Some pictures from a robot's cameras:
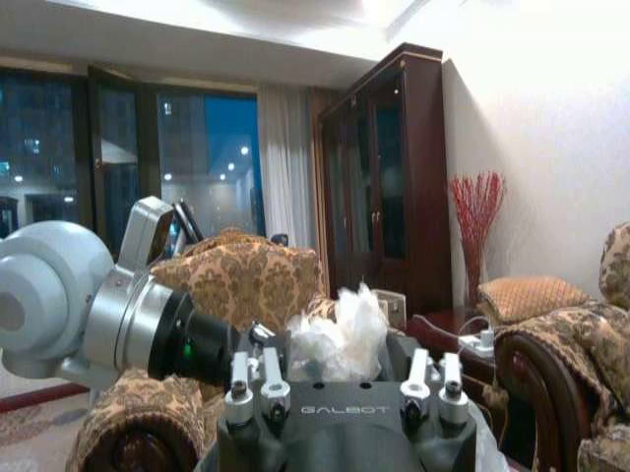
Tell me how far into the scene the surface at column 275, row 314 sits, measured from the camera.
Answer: Around 1.77 m
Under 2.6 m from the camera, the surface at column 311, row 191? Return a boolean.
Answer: False
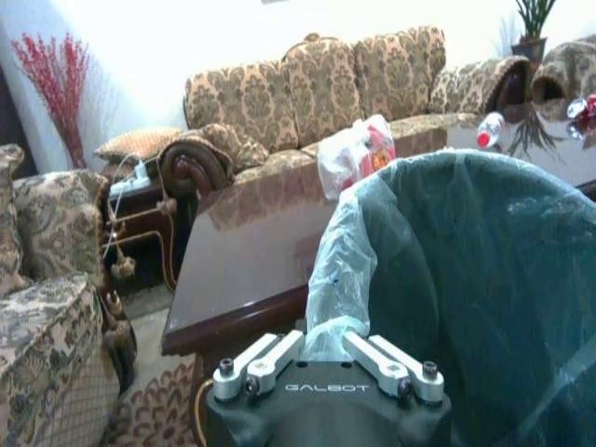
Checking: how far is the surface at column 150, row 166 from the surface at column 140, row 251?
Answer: Around 0.39 m
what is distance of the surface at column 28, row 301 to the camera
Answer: Around 0.88 m
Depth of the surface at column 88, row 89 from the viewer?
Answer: Around 2.28 m
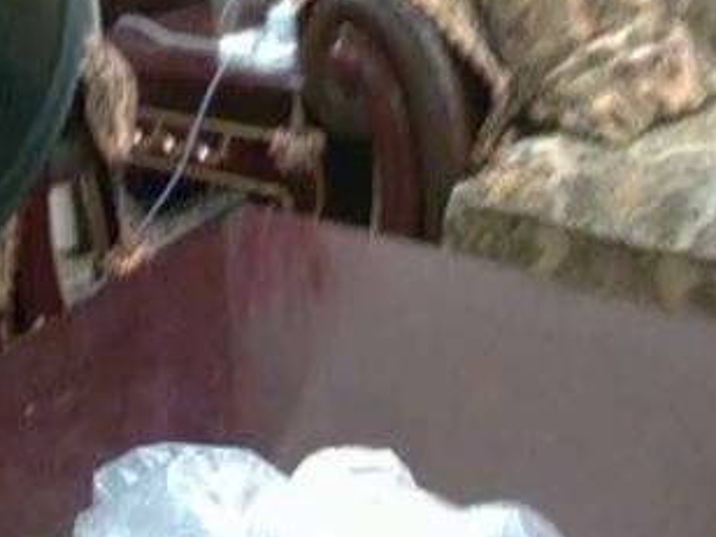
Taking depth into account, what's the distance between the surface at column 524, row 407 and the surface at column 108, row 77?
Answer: Around 0.88 m
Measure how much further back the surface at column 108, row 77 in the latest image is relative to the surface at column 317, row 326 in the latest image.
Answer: Around 0.49 m
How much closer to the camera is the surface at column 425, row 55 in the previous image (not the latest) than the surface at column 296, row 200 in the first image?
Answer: 1.58 m
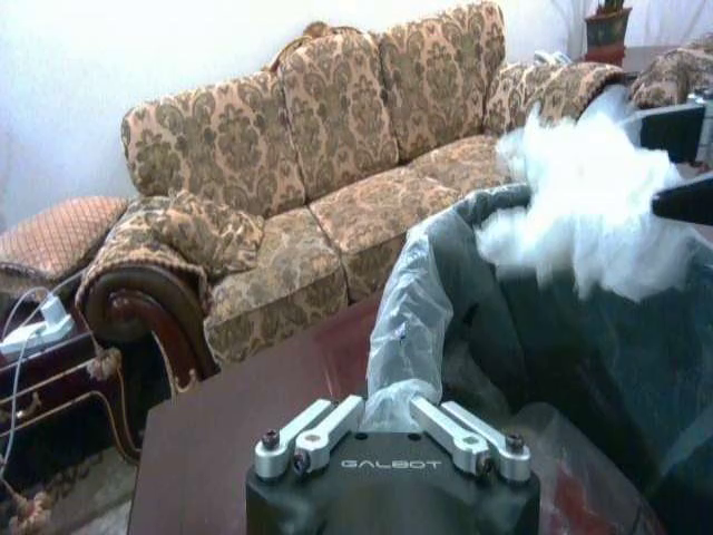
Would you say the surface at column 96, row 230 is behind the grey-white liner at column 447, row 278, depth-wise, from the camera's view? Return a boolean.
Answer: True
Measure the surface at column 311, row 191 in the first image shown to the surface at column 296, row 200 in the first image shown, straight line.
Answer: Around 0.22 m
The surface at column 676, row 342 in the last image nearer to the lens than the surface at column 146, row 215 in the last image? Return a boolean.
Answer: True
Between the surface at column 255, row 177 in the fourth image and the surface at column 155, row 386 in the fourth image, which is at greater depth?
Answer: The surface at column 255, row 177 in the fourth image
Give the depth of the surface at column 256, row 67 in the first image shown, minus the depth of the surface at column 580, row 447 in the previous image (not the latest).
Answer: 2.69 m
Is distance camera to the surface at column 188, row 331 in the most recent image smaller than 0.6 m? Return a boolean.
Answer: False
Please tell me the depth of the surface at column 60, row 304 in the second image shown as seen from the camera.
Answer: Around 0.85 m
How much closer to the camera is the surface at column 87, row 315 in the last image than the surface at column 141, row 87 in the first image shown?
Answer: 2.16 m
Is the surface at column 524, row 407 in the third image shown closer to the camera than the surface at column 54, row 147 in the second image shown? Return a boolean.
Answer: True
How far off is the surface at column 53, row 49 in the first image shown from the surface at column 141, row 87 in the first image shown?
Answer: Around 0.75 m
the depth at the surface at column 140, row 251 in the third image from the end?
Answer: Around 1.81 m
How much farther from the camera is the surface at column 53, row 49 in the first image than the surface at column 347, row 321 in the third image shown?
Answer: 1.97 m
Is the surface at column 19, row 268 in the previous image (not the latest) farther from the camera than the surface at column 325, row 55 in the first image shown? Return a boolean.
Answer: False
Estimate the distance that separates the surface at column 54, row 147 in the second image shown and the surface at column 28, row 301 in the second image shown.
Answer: Around 1.89 m
